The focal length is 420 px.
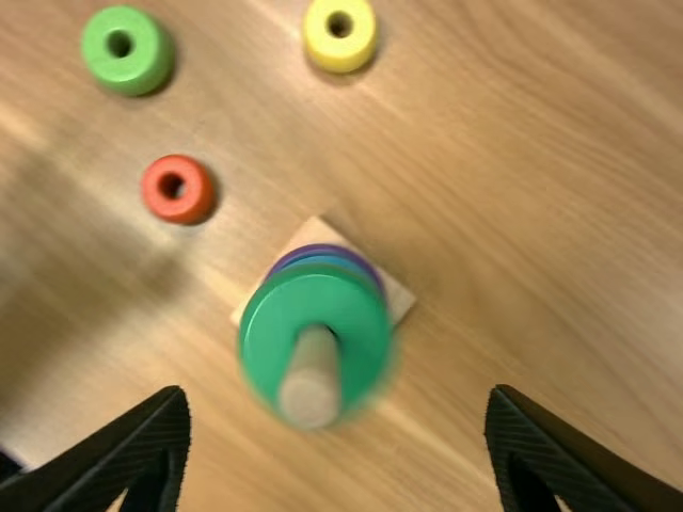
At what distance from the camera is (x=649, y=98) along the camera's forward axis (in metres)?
0.28

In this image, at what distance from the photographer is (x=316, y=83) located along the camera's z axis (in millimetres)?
276

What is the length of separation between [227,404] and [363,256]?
0.14 metres

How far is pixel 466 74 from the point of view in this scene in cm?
27.6

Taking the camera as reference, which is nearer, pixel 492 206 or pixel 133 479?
pixel 133 479

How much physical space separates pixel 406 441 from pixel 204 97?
0.27 metres

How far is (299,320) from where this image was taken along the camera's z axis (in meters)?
0.16

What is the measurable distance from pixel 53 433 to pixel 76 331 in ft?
0.23

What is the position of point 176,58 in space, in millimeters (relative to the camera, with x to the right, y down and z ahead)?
(-106, -134, 276)

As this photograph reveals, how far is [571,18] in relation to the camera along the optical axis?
276 mm

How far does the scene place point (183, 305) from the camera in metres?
0.28

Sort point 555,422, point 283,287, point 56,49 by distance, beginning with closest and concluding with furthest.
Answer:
point 555,422
point 283,287
point 56,49

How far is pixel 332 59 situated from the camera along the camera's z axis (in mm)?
258

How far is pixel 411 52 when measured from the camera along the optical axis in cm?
27.6

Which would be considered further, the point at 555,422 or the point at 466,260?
the point at 466,260

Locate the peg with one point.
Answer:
(311,392)

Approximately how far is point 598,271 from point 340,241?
17.8cm

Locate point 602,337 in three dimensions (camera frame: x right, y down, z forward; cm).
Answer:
(18.3, 5.4, 28.0)
